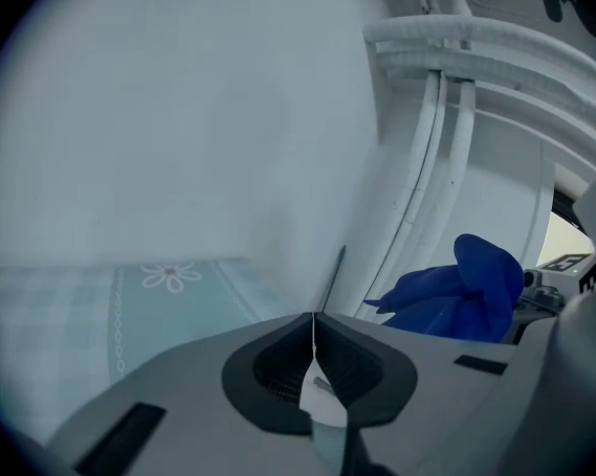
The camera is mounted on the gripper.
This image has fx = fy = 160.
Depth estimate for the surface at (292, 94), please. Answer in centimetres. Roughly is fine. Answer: 41 centimeters.
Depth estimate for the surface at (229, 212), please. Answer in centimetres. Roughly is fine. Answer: 46 centimeters.
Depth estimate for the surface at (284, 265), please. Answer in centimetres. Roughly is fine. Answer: 74 centimeters.
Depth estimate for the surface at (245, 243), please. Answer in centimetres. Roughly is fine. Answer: 54 centimeters.
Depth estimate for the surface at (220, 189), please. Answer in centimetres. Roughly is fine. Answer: 41 centimeters.
